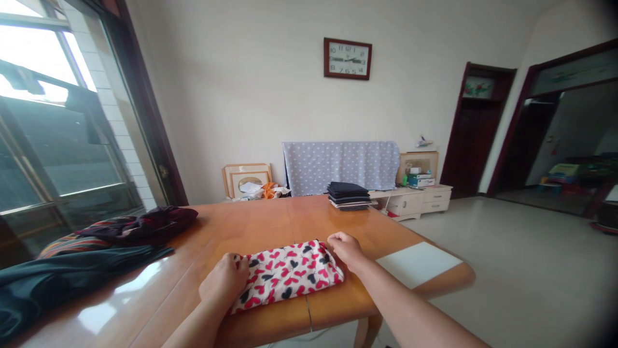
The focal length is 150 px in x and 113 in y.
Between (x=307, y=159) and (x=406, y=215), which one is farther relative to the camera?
(x=406, y=215)

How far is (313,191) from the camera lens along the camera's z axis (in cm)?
170.0

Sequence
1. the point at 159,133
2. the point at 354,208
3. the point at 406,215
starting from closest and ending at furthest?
the point at 354,208
the point at 159,133
the point at 406,215

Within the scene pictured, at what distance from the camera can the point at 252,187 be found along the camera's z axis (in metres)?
1.640

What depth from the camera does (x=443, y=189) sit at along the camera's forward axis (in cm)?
200.8

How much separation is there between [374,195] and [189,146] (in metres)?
2.183

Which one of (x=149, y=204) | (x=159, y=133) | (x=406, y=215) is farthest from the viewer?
(x=406, y=215)

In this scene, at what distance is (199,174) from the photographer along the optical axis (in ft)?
5.643

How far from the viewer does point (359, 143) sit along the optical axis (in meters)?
1.635

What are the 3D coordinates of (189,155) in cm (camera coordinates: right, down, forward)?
(-130.4, -32.5, 166.8)

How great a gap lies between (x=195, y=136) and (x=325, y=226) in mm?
1841

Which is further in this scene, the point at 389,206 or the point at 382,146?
the point at 389,206

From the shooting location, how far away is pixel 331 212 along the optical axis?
795 mm

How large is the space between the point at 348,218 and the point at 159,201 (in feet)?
5.794

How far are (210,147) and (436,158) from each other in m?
3.078

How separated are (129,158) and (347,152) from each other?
1975 millimetres

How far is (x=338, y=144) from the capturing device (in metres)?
1.573

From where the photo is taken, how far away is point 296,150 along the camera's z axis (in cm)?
149.0

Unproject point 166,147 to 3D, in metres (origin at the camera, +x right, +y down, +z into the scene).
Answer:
(-1.228, -0.349, 1.316)

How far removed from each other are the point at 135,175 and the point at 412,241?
6.942 ft

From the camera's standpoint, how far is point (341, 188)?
0.752 m

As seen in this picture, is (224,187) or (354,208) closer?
(354,208)

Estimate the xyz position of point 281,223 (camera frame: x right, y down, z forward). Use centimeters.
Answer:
(-12.6, 26.1, 67.7)
